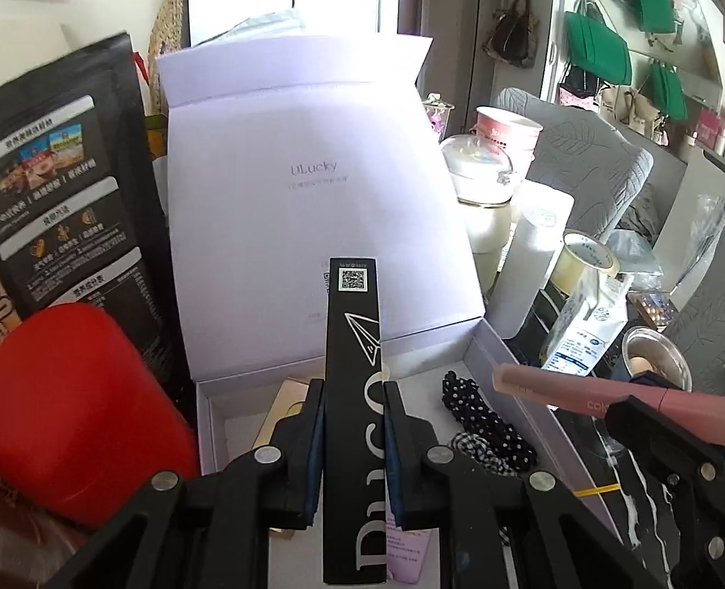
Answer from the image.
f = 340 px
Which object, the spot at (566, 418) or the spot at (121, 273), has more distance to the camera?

The spot at (566, 418).

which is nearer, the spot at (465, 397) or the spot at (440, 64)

The spot at (465, 397).

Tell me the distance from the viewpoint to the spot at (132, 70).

129mm.

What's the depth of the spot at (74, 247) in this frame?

142mm.

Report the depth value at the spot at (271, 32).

303mm.

